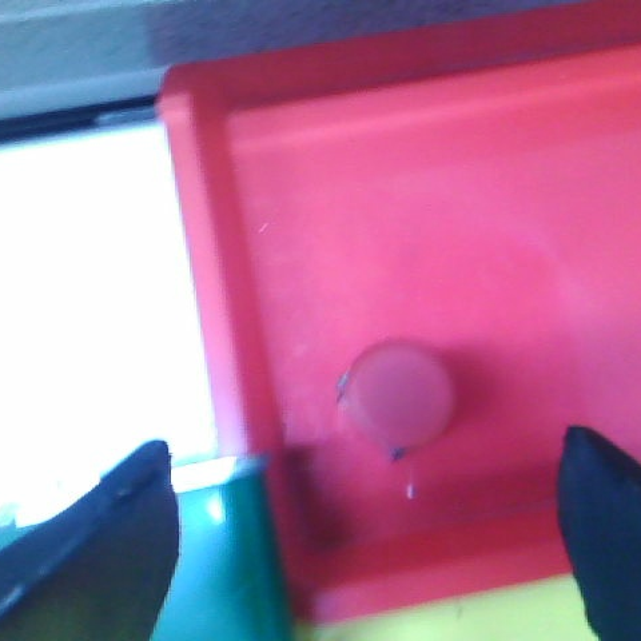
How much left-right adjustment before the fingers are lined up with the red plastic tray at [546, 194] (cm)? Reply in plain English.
Lining my fingers up with the red plastic tray at [546, 194] takes a sideways move of 9 cm to the right.
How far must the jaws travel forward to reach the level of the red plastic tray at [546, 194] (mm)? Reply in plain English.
Counting only the direction the gripper points, the red plastic tray at [546, 194] is ahead of the jaw tips by 212 mm.
